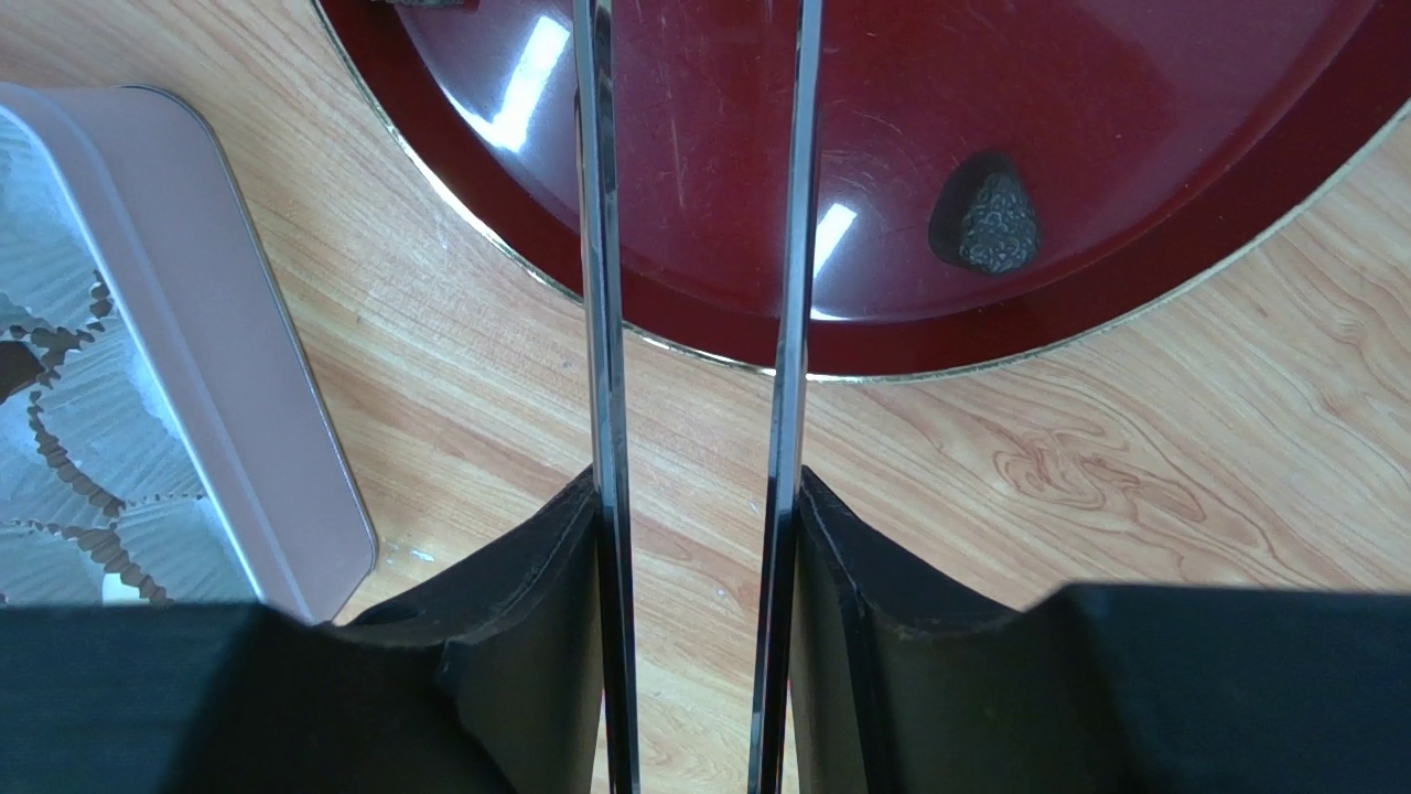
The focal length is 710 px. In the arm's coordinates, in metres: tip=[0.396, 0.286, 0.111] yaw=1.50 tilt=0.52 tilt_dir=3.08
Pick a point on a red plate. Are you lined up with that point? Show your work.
Red plate: at (1126, 149)
Where the gripper would land: (698, 348)
Error right in the image: about 0.124 m
Error up in the image: about 0.062 m
Image right, in the arm's axes = (cos(yaw), sin(yaw)) = (cos(1.50), sin(1.50)) = (0.071, 0.997)
Image up, in the arm's axes = (-sin(yaw), cos(yaw)) = (-0.997, 0.071)
Move = error right * image right + error up * image up = 0.124 * (0.071, 0.997) + 0.062 * (-0.997, 0.071) = (-0.053, 0.128) m
Goal = tip + move = (0.396, 0.286) + (-0.053, 0.128) = (0.343, 0.414) m
Length of the move = sqrt((-0.053)^2 + 0.128^2) = 0.139 m
Lined up (within 0.02 m)? 0.139 >= 0.02, so no
